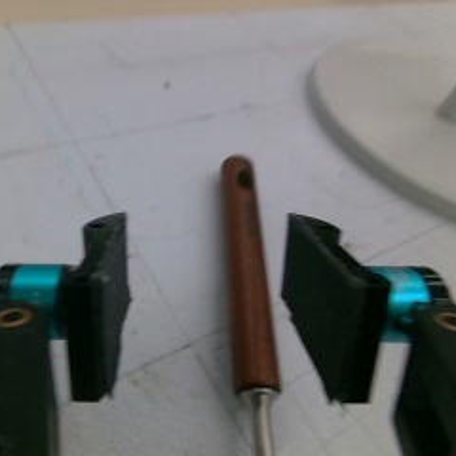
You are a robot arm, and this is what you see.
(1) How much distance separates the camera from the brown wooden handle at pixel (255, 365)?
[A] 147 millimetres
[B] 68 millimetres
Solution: A
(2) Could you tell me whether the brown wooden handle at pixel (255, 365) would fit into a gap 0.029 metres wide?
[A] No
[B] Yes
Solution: B
